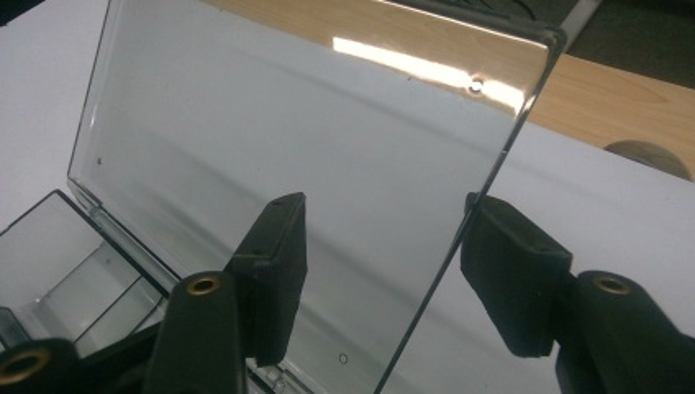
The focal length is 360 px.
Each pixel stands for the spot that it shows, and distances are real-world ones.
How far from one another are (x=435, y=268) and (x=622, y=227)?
0.097 meters

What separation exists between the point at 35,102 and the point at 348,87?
26.1cm

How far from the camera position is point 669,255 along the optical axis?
170 millimetres

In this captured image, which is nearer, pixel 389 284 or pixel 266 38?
pixel 389 284

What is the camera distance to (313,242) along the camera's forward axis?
195mm

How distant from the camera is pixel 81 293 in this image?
0.193 meters

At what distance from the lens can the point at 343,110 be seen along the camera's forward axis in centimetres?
24.3

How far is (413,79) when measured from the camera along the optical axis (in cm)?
25.1

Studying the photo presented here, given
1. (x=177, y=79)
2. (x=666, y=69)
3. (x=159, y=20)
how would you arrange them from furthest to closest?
(x=666, y=69) → (x=159, y=20) → (x=177, y=79)

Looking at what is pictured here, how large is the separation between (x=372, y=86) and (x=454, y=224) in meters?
0.118

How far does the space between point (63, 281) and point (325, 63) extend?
220 millimetres

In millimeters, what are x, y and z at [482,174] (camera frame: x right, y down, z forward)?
(78, -13, 205)

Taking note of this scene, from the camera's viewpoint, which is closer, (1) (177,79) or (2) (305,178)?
(2) (305,178)

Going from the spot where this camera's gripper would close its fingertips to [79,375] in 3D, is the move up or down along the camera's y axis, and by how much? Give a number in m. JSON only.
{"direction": "down", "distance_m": 0.021}

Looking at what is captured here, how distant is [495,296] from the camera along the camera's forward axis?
3.31 inches

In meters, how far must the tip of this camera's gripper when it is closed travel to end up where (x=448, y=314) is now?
0.083

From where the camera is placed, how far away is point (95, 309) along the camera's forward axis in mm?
187

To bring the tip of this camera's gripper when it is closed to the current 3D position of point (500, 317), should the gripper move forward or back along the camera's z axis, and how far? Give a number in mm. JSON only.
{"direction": "back", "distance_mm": 30}

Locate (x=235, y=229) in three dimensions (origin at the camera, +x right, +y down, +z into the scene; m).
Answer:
(-0.064, 0.019, 0.205)

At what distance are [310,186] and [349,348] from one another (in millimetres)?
94

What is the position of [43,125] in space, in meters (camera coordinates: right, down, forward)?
(-0.237, -0.055, 0.276)

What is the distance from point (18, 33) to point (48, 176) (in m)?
0.220

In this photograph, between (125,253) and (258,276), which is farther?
(125,253)

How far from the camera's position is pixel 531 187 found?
0.197m

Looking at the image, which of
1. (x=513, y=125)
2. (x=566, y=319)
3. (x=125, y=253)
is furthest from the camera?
(x=513, y=125)

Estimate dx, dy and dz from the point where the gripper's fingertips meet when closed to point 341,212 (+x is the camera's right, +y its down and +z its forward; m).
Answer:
(-0.012, 0.002, 0.090)

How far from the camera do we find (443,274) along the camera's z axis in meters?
0.177
